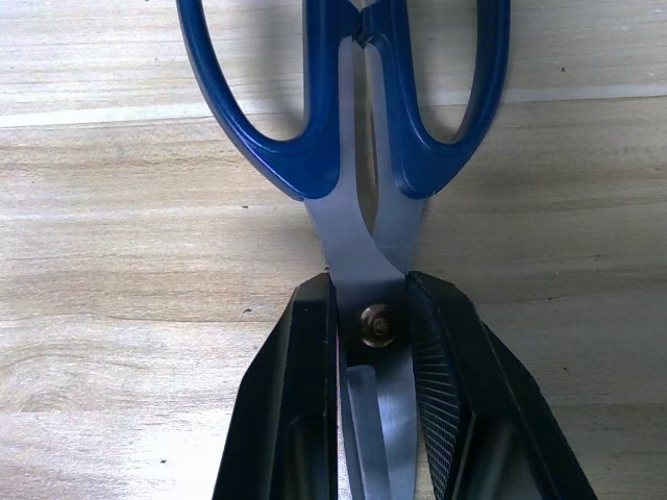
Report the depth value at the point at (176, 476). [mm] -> Roughly 111 mm
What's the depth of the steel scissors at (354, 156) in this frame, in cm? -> Roughly 9.6 cm
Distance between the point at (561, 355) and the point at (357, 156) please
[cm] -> Roughly 7.6 cm
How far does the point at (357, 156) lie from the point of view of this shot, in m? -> Roughly 0.104 m
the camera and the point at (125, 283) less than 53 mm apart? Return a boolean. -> False
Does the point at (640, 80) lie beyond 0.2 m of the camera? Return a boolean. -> False
